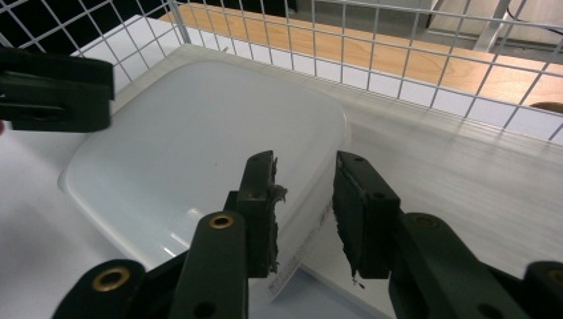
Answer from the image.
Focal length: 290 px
Q: how far between the surface at (441, 95) and the surface at (137, 87)
A: ~292 millimeters
Q: how far between the surface at (341, 262) and the surface at (462, 192)
A: ~88 millimeters
Q: how far between the surface at (466, 209) and the surface at (124, 49)
A: ~416 millimeters
Q: Is the distance from the camera to the surface at (137, 87) greater than the distance to the surface at (341, 262)? Reply YES or NO.
A: YES
Q: What is the depth value of the surface at (462, 192)?
A: ~175 millimeters
Q: Looking at this photo, what's the depth of the surface at (124, 49)?
A: ~378 millimeters
Q: I want the depth gap: how far behind the surface at (466, 209) is the surface at (133, 80)?
A: ~141 millimeters
Q: how about the surface at (441, 95), is it farther than 400 millimeters from the camera
Reply YES or NO.
A: NO
